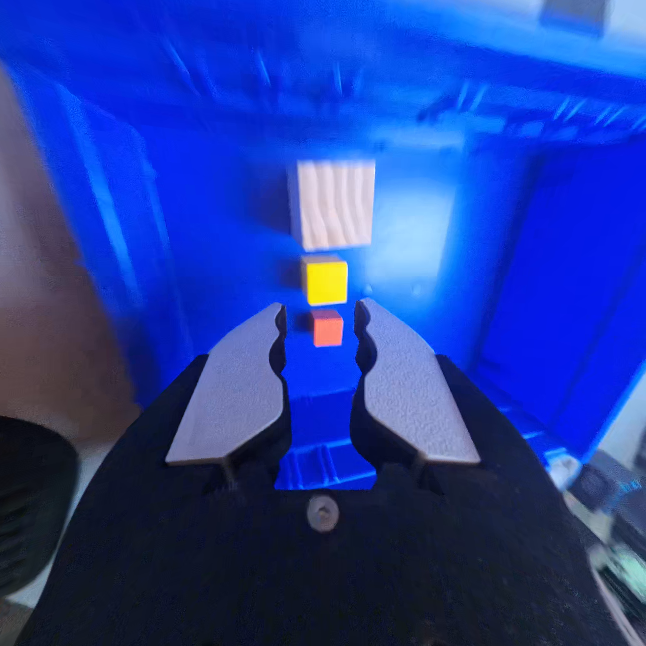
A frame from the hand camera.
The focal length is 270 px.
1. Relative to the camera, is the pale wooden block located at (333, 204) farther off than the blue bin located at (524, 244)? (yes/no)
no
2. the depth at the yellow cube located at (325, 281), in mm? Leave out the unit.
168
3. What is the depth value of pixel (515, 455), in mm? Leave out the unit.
63
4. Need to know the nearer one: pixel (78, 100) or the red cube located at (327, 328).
pixel (78, 100)
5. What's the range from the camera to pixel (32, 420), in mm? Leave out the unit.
187
